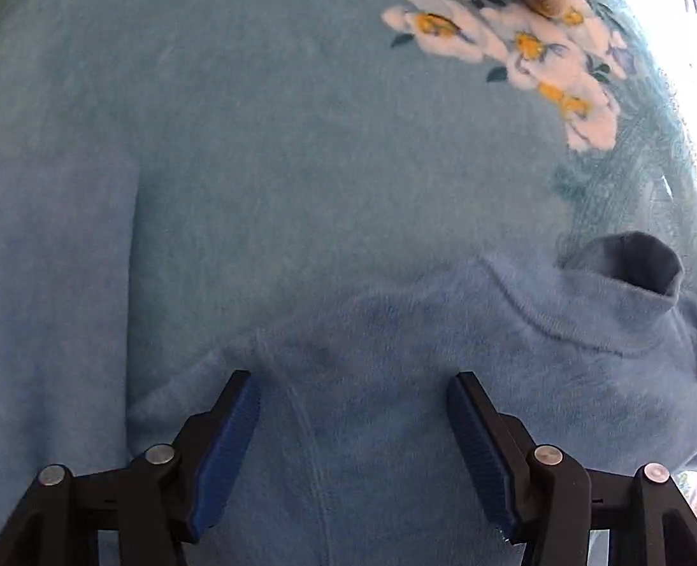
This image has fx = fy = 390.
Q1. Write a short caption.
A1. Black grippers above a blue garment laid on teal floral fabric.

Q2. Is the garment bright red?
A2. No, the garment is blue.

Q3. So how far away from us is the light blue fleece garment near <343, 335> in this picture (mm)?
A3. 120

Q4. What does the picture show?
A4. A blue garment with a raised collar lies on a teal fabric surface printed with white and yellow flowers, with two black gripper jaws in the foreground.

